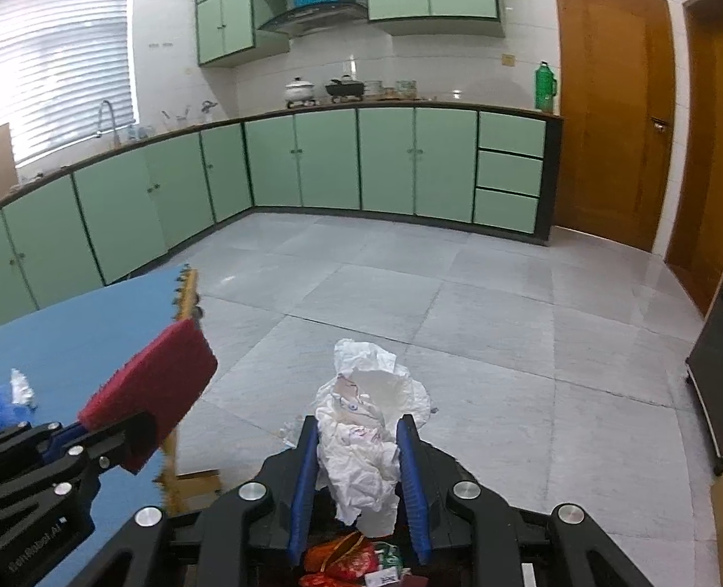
**Question:** Estimate the true distance between the point at column 189, row 300 and the point at column 345, row 274.
[A] 1.17 m
[B] 1.92 m
**Answer:** [A] 1.17 m

**Question:** The point at column 189, row 300 closer than 0.2 m to the lens?
[A] No
[B] Yes
**Answer:** [A] No

**Question:** Depth to the point at column 475, row 204, please.
[A] 3.53 m
[B] 1.07 m
[C] 6.42 m
[D] 1.94 m
**Answer:** [D] 1.94 m

**Question:** Which of the point at column 581, row 283 and the point at column 315, row 138 is at the greater distance from the camera?
[A] the point at column 581, row 283
[B] the point at column 315, row 138
**Answer:** [B] the point at column 315, row 138

**Question:** Find the real distance, not the image one, between the point at column 581, row 283 and the point at column 475, row 204.
[A] 1.42 m
[B] 0.77 m
**Answer:** [B] 0.77 m

